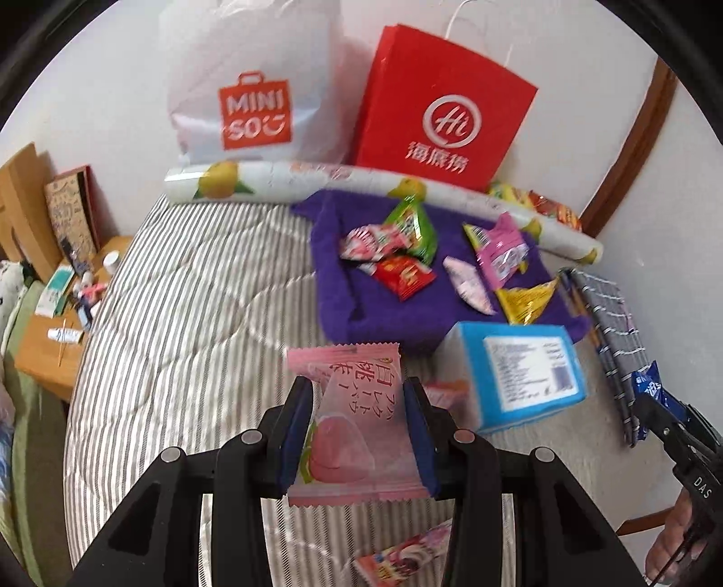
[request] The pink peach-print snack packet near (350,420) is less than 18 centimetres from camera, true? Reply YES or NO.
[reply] YES
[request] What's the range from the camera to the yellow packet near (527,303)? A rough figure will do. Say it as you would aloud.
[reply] Twenty-nine centimetres
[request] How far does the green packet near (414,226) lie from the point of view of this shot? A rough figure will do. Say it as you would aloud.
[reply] Twenty-nine centimetres
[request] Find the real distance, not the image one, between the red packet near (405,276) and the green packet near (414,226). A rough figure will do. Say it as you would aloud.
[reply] Six centimetres
